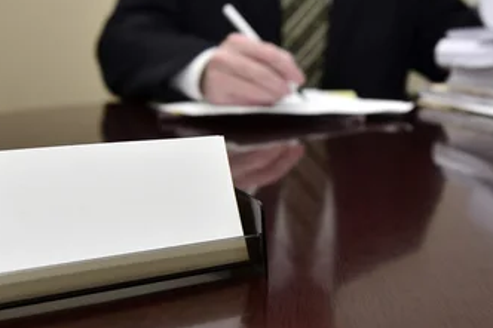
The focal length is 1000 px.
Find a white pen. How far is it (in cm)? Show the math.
Pixel: (245, 30)
Edges: (226, 5), (297, 91)
Apparent span = √((297 - 226)² + (91 - 5)²) = 112 px
Actual span ≈ 13.0 cm
Distance = focal length × actual span / apparent span = 1000 × 13.0 / 112 = 116.1 cm
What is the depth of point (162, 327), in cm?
50.4
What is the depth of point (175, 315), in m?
0.513
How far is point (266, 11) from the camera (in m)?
1.558
